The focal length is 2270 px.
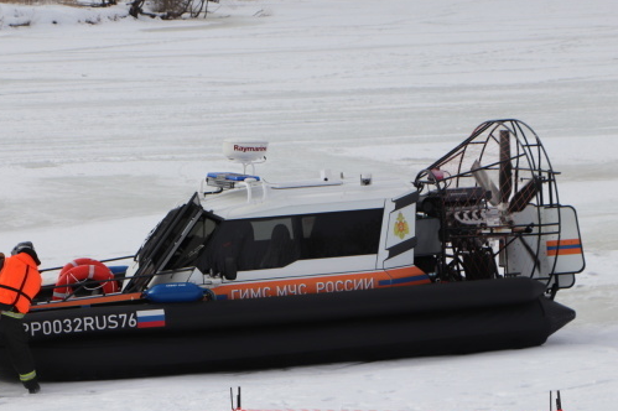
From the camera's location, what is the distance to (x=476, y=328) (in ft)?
57.2

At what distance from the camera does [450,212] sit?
60.6 feet

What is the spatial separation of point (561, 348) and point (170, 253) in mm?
3142

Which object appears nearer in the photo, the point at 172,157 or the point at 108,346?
the point at 108,346

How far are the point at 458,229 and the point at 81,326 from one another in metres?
3.46

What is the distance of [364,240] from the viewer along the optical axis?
17581 millimetres

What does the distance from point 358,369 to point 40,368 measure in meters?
2.37

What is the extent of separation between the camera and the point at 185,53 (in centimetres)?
5983

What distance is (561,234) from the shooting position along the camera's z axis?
1844 centimetres

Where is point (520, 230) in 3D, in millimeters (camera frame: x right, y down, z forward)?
(1715, 206, 18433)

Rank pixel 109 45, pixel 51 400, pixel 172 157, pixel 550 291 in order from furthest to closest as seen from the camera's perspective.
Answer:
pixel 109 45
pixel 172 157
pixel 550 291
pixel 51 400

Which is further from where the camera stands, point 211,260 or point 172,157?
point 172,157

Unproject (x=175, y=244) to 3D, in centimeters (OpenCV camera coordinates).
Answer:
(-104, 30, 1758)

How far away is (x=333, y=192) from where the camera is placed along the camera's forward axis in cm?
1775

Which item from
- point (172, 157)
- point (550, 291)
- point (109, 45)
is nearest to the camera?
point (550, 291)

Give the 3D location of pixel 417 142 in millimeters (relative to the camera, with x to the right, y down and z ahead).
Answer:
(1729, -992, 36083)

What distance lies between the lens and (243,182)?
59.9ft

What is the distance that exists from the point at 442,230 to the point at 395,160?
15.4 metres

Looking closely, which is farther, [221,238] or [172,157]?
[172,157]

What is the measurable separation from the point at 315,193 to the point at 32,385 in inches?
112

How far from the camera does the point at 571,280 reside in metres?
18.8

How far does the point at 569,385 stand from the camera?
15.2 metres

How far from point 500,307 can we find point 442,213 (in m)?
1.03
